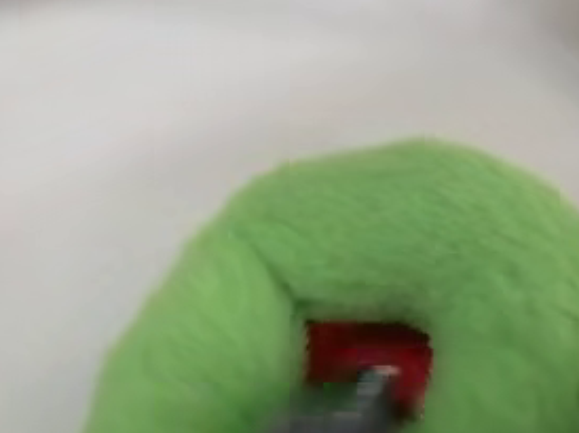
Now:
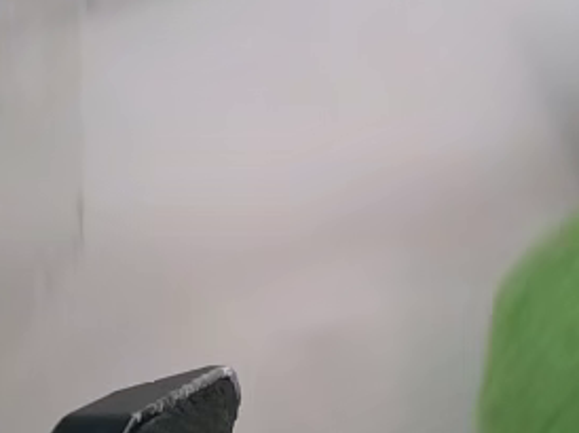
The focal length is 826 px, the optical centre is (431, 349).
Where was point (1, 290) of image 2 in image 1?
out of view
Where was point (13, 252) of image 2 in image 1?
out of view
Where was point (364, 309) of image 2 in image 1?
out of view
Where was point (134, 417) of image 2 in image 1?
on the gripper
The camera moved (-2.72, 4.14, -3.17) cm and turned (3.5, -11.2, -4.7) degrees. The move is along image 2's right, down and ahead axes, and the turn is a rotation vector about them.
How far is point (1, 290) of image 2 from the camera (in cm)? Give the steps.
In image 1: out of view, so can't triangulate
Depth ≈ 14.2 cm
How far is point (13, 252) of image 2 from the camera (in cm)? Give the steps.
In image 1: out of view, so can't triangulate
Depth ≈ 14.6 cm
